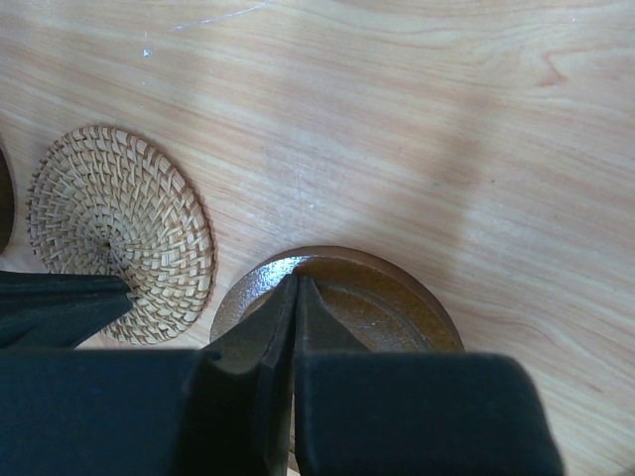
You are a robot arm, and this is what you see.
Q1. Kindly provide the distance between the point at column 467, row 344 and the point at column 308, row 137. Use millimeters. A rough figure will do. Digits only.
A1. 100

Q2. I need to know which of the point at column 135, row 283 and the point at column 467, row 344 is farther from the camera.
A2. point at column 135, row 283

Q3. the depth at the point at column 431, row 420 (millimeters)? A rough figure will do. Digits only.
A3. 30

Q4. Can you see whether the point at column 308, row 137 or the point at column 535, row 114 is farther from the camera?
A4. point at column 308, row 137

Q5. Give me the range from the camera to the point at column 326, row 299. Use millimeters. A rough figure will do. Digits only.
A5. 149

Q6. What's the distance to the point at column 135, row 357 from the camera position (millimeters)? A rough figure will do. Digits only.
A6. 33

